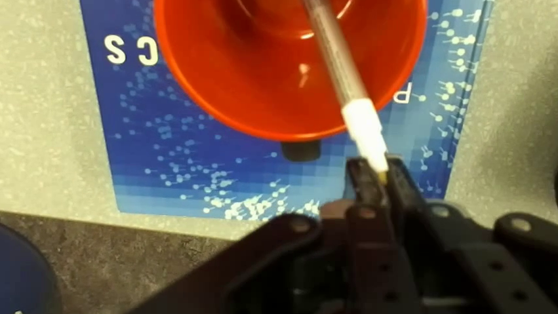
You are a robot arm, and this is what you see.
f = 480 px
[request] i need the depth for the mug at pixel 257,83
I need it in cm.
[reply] About 20.8 centimetres
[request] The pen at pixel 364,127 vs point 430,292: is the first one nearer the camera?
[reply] No
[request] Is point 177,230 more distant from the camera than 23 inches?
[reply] No
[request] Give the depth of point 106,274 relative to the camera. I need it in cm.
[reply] About 163.2 centimetres
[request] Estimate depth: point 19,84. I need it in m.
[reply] About 0.314 metres
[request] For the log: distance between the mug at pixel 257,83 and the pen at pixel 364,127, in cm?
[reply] About 6.4 centimetres
